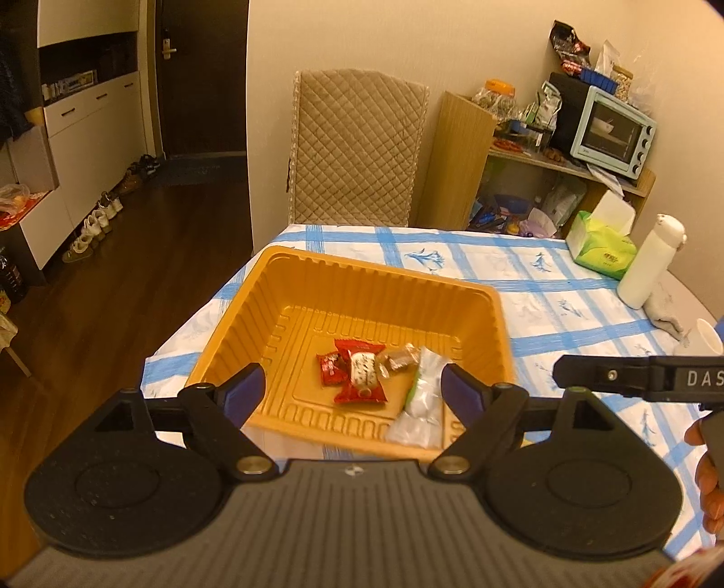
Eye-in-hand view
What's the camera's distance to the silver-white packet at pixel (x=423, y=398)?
297 mm

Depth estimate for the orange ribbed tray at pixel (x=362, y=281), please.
376 mm

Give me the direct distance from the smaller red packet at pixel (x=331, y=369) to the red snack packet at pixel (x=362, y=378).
34 mm

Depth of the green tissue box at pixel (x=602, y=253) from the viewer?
518 mm

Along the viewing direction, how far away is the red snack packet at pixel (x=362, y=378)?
304 mm

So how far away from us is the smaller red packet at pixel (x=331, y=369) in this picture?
318 mm

